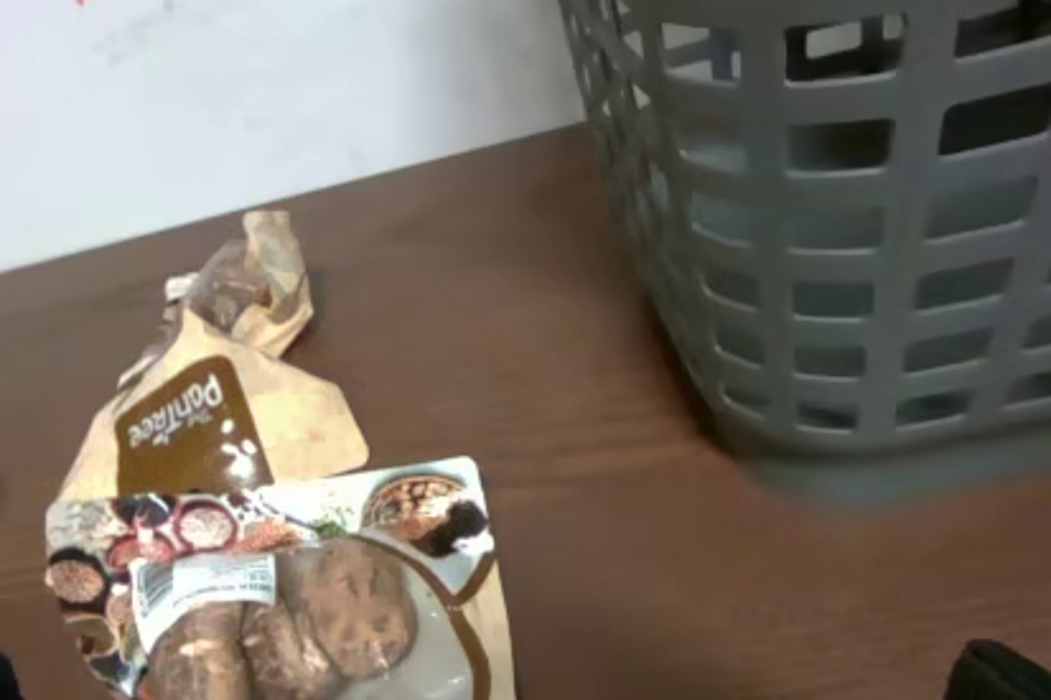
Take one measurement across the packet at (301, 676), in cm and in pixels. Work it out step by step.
Physical size ≈ 12.7 cm
Edge pixels: (116, 694), (511, 657)
Apparent size = √((511 - 116)² + (694 - 657)²) = 397 px
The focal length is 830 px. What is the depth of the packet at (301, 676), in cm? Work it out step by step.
Depth = focal length × physical size / apparent size = 830 × 12.7 / 397 = 26.6 cm
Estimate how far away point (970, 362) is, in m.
0.230
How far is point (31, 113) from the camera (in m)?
0.587
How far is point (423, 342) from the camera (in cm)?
43.5
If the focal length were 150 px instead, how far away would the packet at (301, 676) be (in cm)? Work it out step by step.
Depth = focal length × physical size / apparent size = 150 × 12.7 / 397 = 4.8 cm
